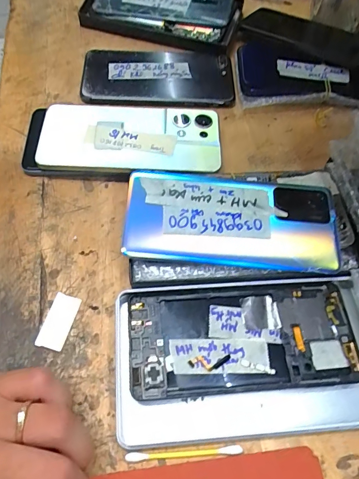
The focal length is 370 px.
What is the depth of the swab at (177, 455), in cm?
23.1
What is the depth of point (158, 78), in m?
0.371
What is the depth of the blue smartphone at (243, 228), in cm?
28.3
